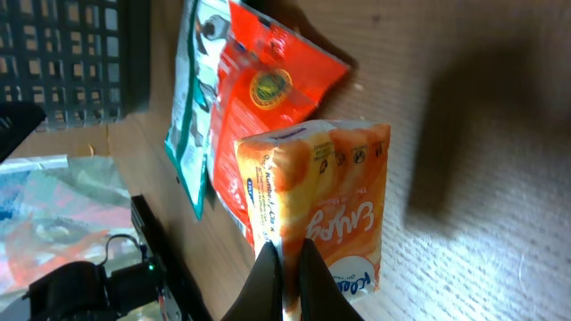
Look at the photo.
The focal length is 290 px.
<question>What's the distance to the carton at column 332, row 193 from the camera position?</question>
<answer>I'd say 3.6 inches.</answer>
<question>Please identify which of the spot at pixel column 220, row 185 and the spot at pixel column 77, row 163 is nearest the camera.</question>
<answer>The nearer one is the spot at pixel column 220, row 185.</answer>
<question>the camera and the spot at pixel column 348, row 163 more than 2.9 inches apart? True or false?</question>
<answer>True</answer>
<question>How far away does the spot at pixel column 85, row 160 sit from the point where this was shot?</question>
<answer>Estimated at 34.3 inches.</answer>
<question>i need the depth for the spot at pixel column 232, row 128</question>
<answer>8.0 inches or so.</answer>
